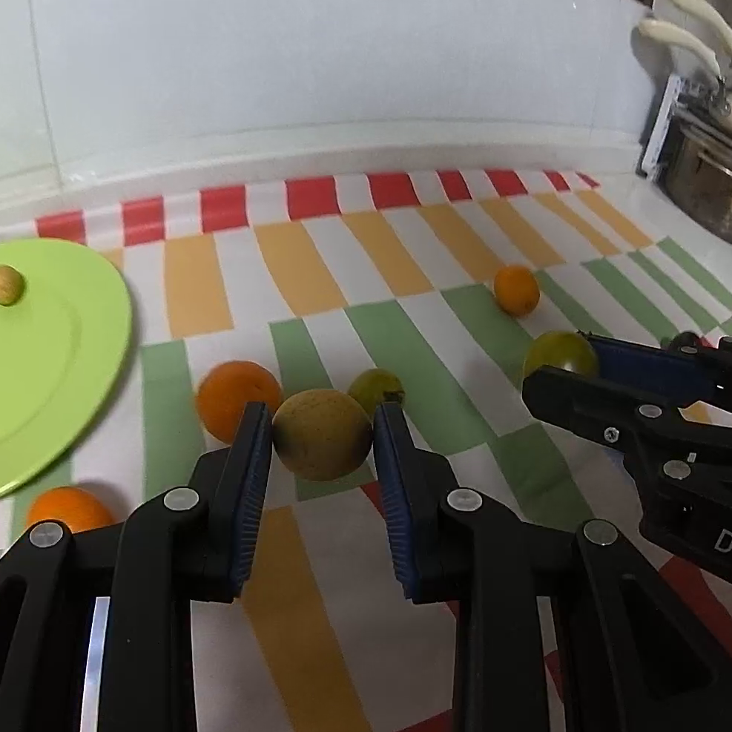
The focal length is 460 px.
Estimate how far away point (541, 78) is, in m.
0.405
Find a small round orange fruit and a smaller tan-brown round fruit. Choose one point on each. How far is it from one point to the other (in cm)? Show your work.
Small round orange fruit: at (230, 386), depth ~ 19.1 cm
Smaller tan-brown round fruit: at (320, 429), depth ~ 11.4 cm
Gap across the image ~ 3.9 cm
Depth gap = 19.1 - 11.4 = 7.7 cm
Total distance = sqrt(gap across the image**2 + depth gap**2) = sqrt(3.9**2 + 7.7**2) = 8.6 cm
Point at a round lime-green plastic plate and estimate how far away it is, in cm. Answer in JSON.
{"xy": [32, 369], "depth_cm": 22.2}
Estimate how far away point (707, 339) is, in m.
0.276
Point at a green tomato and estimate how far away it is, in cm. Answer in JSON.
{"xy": [559, 349], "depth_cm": 14.6}
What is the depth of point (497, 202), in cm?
40.8
